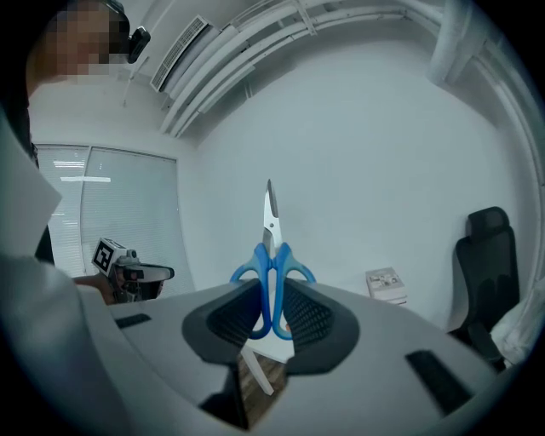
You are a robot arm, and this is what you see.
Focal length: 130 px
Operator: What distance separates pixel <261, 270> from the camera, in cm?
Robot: 11.0 cm
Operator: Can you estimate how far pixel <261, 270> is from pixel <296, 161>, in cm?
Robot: 89.5 cm
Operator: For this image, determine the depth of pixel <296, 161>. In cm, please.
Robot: 87.0 cm
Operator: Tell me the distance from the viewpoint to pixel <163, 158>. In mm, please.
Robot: 1186 mm
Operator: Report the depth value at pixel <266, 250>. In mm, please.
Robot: 121 mm
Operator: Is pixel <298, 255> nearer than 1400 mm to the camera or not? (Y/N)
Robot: Y
